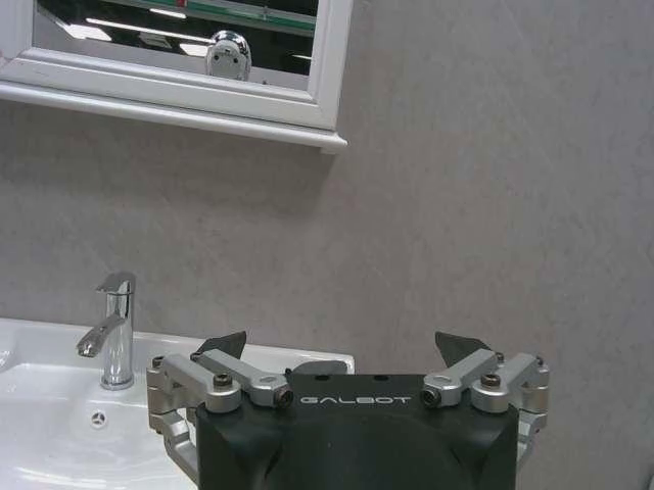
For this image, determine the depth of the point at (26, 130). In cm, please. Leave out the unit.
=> 65.2
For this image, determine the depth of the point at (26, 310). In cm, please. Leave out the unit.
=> 69.7
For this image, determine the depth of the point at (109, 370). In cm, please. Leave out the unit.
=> 64.5
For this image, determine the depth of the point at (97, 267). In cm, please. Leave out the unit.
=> 69.2
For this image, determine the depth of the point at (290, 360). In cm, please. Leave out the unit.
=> 74.0
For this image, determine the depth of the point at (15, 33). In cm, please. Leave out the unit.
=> 53.1
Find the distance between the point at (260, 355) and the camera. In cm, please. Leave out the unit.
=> 73.6
